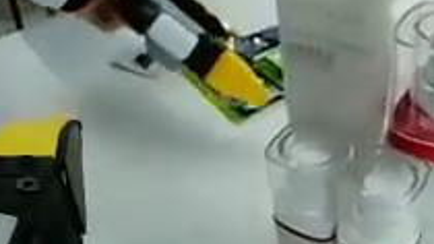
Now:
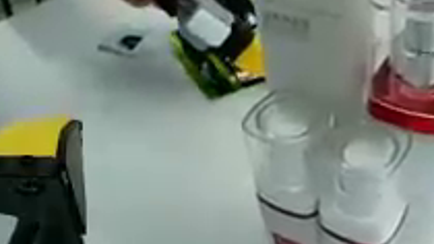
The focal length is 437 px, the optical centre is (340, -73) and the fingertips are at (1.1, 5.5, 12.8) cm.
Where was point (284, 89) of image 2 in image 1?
[305, 118]
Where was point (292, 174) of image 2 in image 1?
[311, 200]
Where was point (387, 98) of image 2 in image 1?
[406, 129]
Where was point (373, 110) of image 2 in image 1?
[392, 141]
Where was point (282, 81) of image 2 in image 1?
[303, 110]
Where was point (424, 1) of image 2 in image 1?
out of view
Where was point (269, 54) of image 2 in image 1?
[292, 83]
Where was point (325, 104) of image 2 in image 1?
[345, 133]
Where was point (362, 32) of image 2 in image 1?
[385, 65]
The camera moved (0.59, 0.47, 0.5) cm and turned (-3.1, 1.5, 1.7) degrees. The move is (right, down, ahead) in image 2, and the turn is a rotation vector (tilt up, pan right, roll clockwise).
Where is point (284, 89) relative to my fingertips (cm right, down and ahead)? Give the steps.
Same point in image 1: (305, 118)
Lens distortion: noticeable, but triangulation still works here
Without the rotation = (305, 118) rotated by (3.1, -1.5, -1.7) degrees = (300, 92)
Shift in x = 300 - 284 = 16 px
Pixels from centre = 300 - 340 = -40 px
Depth = (focal length * move right - pixels from centre * move ahead) / shift = (437 * 0.59 - (-40) * 0.5) / 16 = (257.83 - (-20)) / 16 = 277.83 / 16 = 17.4 cm
Right of the camera ~ -2.4 cm
Down from the camera ~ 6.9 cm
From the fingertips = (right, down, depth) - fingertips = (-2.4, 6.9, 17.4) - (1.1, 5.5, 12.8) = (-3.5, 1.4, 4.6) cm
Between the fingers? no
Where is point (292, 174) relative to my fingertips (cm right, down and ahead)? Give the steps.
Same point in image 1: (311, 200)
Lens distortion: too large to triangulate
Depth ~ 13.7 cm
Right of the camera ~ -1.7 cm
Down from the camera ~ 8.8 cm
From the fingertips = (right, down, depth) - fingertips = (-1.7, 8.8, 13.7) - (1.1, 5.5, 12.8) = (-2.8, 3.3, 0.9) cm
Between the fingers? no
